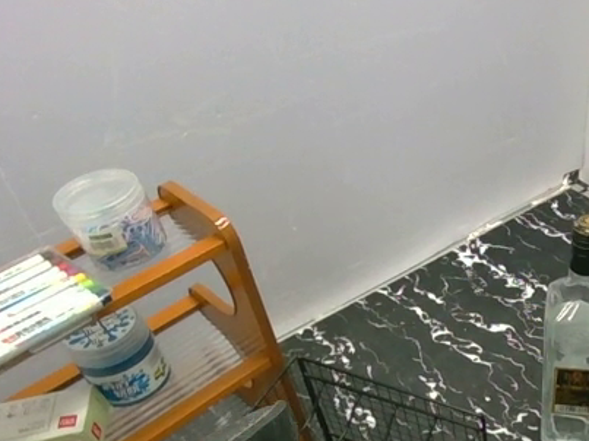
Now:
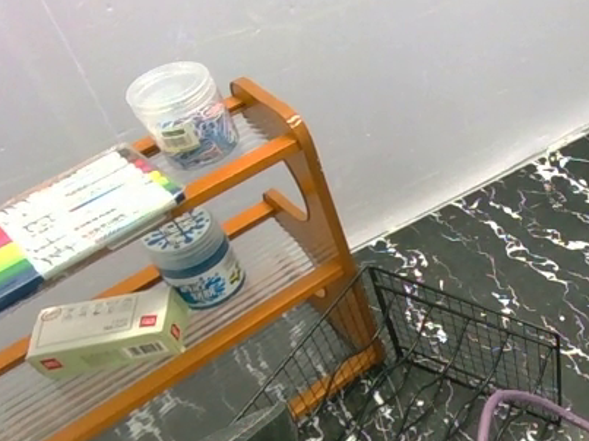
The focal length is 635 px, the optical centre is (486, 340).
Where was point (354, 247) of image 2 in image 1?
[281, 336]
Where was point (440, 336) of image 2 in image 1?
[369, 422]
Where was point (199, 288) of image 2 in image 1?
[122, 385]
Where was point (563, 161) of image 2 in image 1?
[483, 248]
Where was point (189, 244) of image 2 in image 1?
[113, 342]
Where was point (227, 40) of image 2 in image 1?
[153, 143]
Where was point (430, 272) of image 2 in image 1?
[357, 358]
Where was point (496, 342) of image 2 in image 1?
[424, 426]
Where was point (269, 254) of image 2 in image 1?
[195, 348]
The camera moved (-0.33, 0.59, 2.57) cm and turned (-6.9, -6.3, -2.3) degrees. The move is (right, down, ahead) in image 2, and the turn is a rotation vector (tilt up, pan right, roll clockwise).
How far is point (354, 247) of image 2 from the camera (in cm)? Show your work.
In image 1: (281, 336)
Lens distortion: small
With the camera's turn undone = (281, 336) rotated by (6.9, 6.3, 2.3) degrees = (356, 254)
Shift in y = 254 - 247 = 7 px, too small to triangulate
Depth by eye ≈ 83.6 cm
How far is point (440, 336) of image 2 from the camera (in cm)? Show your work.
In image 1: (369, 422)
Lens distortion: small
With the camera's turn undone = (369, 422) rotated by (6.9, 6.3, 2.3) degrees = (439, 341)
Shift in y = 341 - 336 = 5 px, too small to triangulate
Depth by eye ≈ 72.3 cm
